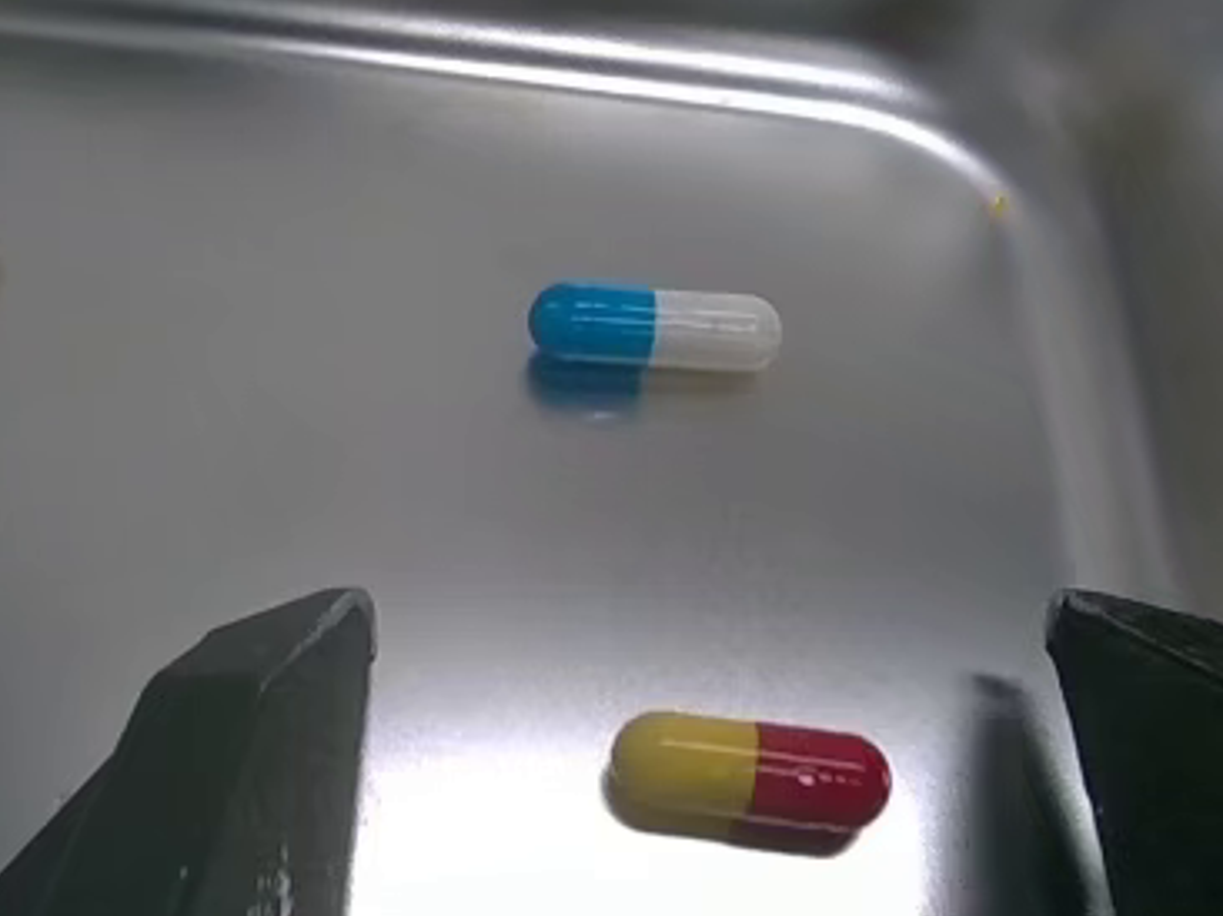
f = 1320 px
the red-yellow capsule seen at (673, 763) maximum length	2.1 cm
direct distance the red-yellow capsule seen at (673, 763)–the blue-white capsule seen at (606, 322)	4.2 cm
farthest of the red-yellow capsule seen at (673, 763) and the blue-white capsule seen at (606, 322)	the blue-white capsule
